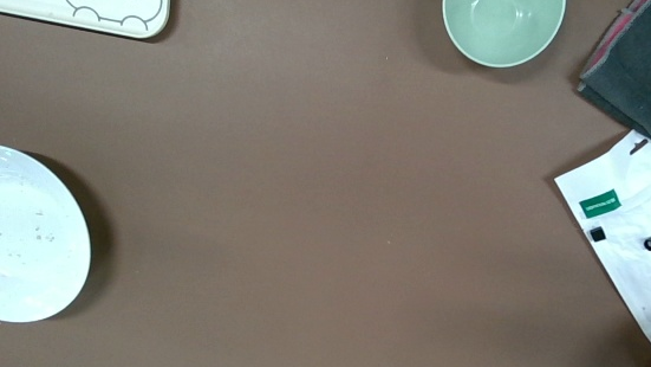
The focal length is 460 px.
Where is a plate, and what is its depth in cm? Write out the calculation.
Position in the image: (45, 251)
Endpoints: (45, 167), (45, 317)
Size in pixels = 317 - 167 = 150 px
True size ≈ 19.2 cm
Distance = focal length * true size / size in pixels = 460 * 19.2 / 150 = 58.9 cm
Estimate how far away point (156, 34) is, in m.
0.524
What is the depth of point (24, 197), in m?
0.566
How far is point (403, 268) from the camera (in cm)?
57.1
